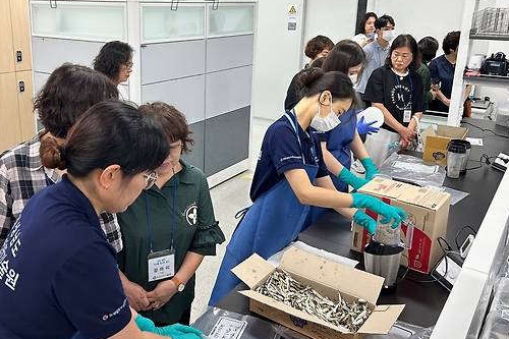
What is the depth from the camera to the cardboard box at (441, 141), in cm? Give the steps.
Edge pixels: (423, 137), (466, 137)
Actual size across the view ≈ 25.6 cm
Apparent size = 466 − 423 = 43 px
Focal length ≈ 490 px
Depth = focal length × actual size ÷ apparent size = 490 × 25.6 ÷ 43 = 291.7 cm
